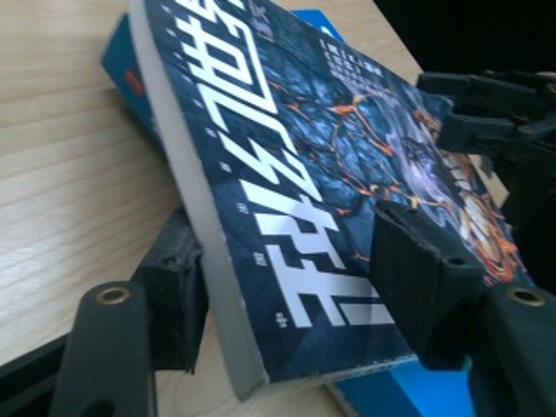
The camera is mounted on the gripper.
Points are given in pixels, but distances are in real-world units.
Query: how far between the point at <193, 263> and the point at <238, 138>
Result: 60 millimeters
Query: Estimate the camera's range to the point at <497, 324>.
Result: 63 millimeters
Query: What is the depth value of the point at <193, 263>?
Result: 77 millimeters
